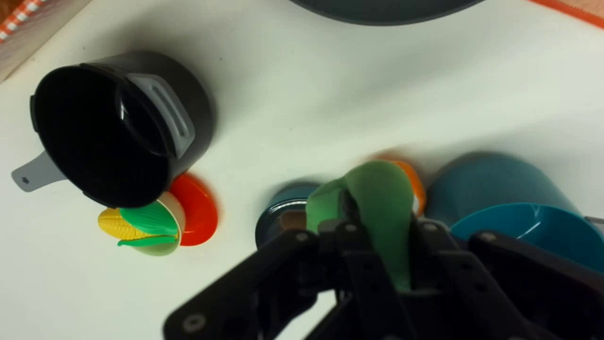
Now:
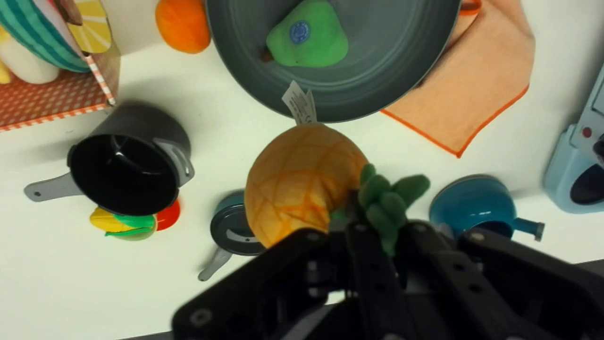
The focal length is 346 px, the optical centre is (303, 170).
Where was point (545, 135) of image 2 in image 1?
out of view
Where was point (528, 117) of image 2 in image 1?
out of view
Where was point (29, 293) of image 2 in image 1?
[85, 321]
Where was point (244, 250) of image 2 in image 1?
hidden
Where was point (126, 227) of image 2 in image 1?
[140, 233]
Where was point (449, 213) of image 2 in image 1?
out of view
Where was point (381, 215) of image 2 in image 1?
on the gripper
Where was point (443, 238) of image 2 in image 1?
on the gripper
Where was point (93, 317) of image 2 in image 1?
out of view
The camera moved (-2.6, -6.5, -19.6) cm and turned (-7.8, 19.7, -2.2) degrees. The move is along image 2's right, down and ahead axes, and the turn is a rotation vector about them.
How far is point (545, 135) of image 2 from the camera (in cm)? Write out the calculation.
In image 1: out of view, so can't triangulate
Estimated depth ≈ 50.0 cm
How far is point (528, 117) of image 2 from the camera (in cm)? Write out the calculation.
In image 1: out of view, so can't triangulate
Estimated depth ≈ 47.9 cm
